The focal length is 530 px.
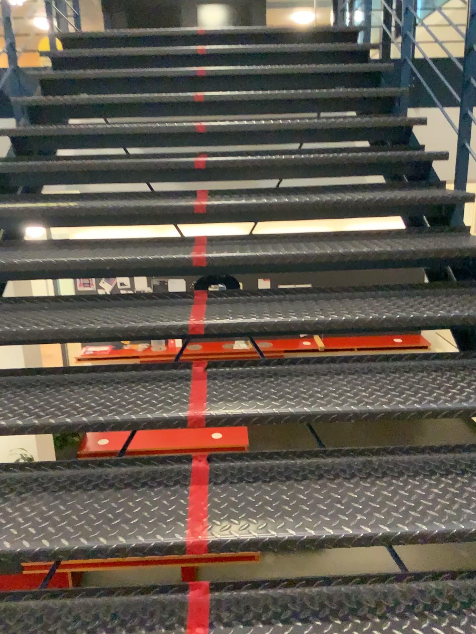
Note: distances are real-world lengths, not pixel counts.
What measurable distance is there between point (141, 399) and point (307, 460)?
20.1 inches

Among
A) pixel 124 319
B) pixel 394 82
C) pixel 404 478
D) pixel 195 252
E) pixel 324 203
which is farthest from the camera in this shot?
pixel 394 82

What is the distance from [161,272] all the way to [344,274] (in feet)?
2.34

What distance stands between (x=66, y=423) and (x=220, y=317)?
58 centimetres

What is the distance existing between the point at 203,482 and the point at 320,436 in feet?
1.16

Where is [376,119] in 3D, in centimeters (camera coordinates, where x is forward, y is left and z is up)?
(283, -75, 103)

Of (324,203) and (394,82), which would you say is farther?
(394,82)

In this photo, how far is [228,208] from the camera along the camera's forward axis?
234 centimetres

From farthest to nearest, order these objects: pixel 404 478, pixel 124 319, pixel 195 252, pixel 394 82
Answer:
1. pixel 394 82
2. pixel 195 252
3. pixel 124 319
4. pixel 404 478

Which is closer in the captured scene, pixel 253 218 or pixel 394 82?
pixel 253 218

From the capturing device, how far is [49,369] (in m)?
1.72

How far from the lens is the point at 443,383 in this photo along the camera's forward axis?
1555 millimetres

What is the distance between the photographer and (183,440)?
59.7 inches

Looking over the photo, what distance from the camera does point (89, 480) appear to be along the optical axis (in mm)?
1436

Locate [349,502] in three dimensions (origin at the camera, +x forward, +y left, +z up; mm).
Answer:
(1309, -280, -480)

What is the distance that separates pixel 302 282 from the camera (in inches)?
80.0

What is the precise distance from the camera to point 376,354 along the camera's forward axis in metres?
1.75

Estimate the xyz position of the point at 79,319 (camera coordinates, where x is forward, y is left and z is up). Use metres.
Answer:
(1.74, 0.52, -0.03)

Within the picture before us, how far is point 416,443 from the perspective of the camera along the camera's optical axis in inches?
59.2

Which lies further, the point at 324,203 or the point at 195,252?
the point at 324,203

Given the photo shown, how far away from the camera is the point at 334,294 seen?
1.90 m

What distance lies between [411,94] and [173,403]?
2.31m

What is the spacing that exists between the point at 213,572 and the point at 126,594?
0.69 feet
